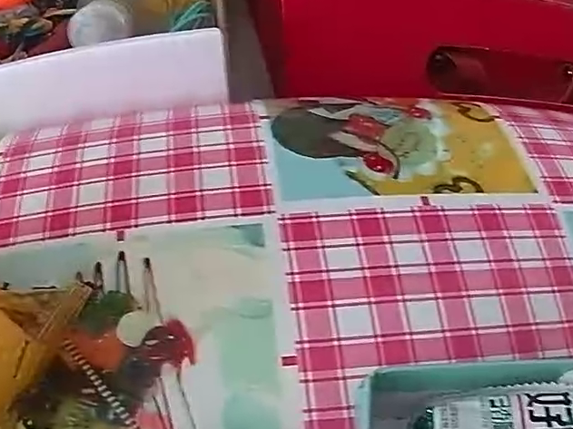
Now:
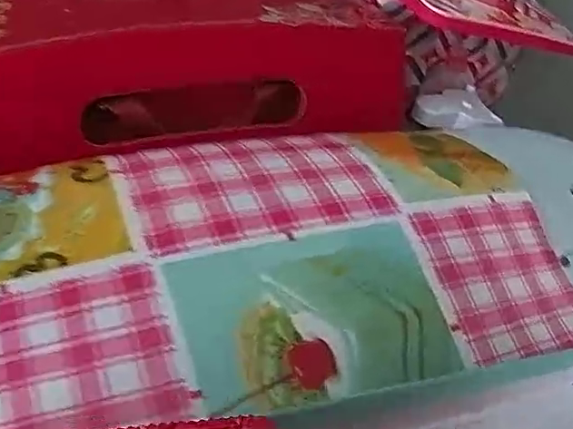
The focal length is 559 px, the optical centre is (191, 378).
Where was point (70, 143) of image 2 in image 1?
[417, 83]
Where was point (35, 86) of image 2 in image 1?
[390, 21]
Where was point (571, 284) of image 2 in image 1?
out of view
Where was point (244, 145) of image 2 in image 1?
out of view
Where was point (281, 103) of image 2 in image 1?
out of view
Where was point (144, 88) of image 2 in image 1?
[485, 46]
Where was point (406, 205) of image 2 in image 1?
out of view
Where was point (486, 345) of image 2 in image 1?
out of view
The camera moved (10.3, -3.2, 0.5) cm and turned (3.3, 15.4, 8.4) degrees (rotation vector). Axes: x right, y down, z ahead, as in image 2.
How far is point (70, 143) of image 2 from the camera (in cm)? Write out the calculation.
Match in image 1: (417, 83)
Lens distortion: too large to triangulate
Depth by eye ~ 32.0 cm
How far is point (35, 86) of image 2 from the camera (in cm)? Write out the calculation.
Match in image 1: (390, 21)
Lens distortion: too large to triangulate
Depth by eye ~ 29.2 cm
